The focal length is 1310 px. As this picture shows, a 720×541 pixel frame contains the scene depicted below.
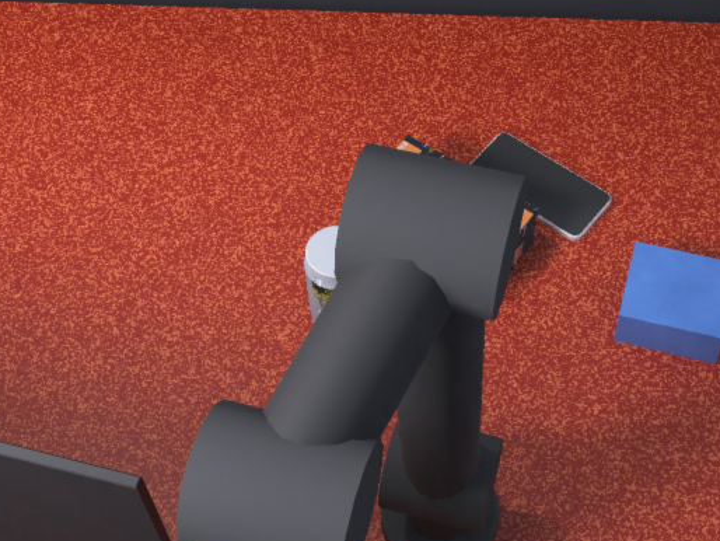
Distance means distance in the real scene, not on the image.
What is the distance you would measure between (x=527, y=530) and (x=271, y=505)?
58.5cm

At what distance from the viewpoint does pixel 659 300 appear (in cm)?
126.2

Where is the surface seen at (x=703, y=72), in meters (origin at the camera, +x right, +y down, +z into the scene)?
(0.390, -0.225, 1.480)

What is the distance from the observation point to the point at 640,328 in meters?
1.265

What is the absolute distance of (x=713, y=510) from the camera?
1198mm

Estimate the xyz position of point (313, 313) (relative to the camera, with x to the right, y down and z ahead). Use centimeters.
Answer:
(-4.7, 4.2, 129.9)

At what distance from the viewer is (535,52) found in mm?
1505

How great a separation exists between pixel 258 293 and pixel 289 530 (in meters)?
0.697

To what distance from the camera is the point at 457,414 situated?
2.956 feet

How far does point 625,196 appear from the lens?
139.2cm

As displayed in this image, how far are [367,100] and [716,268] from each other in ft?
1.435

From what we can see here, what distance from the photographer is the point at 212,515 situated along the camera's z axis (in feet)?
2.187

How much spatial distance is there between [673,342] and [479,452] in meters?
0.296

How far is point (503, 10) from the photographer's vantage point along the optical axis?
1.583m

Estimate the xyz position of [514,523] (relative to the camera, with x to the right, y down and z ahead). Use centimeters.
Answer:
(14.3, 23.3, 120.0)

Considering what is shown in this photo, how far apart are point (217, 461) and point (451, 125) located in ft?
2.772

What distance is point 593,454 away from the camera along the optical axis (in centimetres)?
123.3
